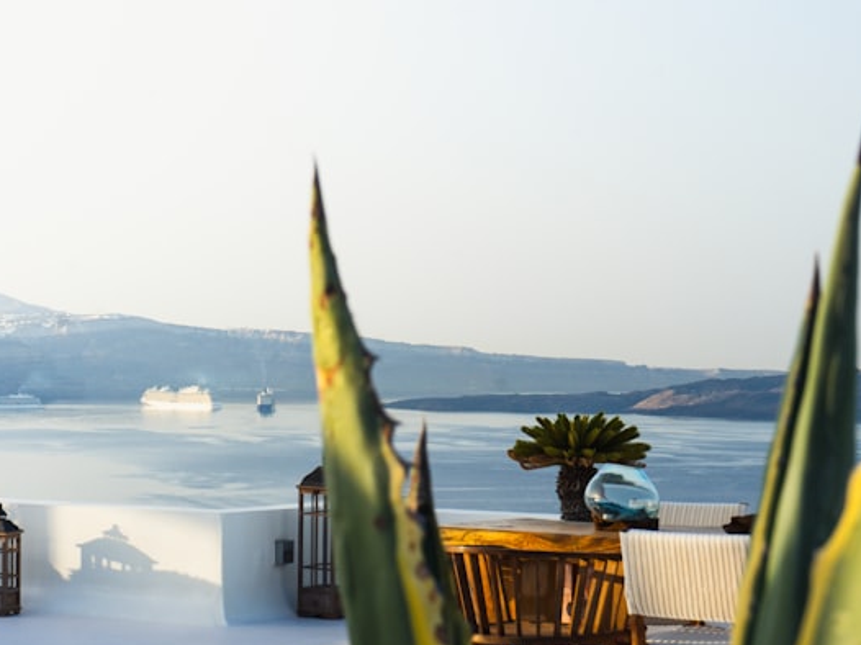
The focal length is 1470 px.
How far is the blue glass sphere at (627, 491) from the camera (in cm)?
466.4
